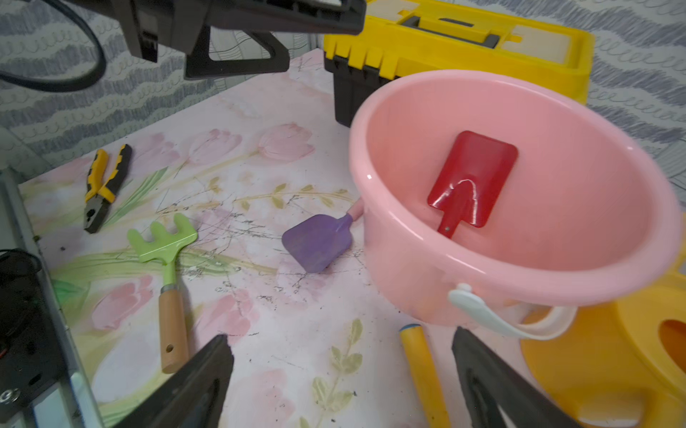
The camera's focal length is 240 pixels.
- Which side, right or left, should the arm veer to avoid clipping the pink bucket located at (577, 239)?
= left
- If the picture stays fixed, which way must the frame move to put the wooden handle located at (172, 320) in the centre, left or right?
= left
